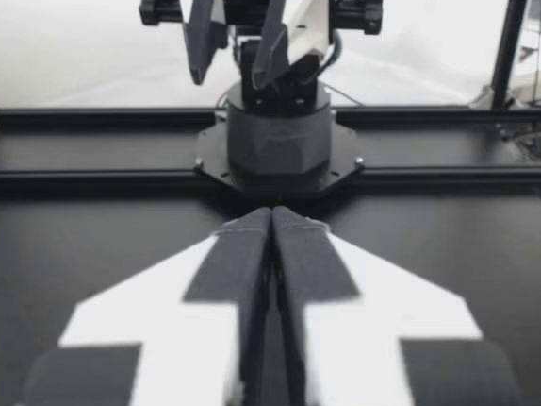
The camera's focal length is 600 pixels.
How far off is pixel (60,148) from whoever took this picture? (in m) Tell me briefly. 0.743 m or so.
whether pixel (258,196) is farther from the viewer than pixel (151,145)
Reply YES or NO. NO.
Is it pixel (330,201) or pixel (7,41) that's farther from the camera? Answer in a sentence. Pixel (7,41) is more distant.
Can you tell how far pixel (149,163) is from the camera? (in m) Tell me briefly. Estimated at 0.715 m.
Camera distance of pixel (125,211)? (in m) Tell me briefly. 0.643 m from the camera.
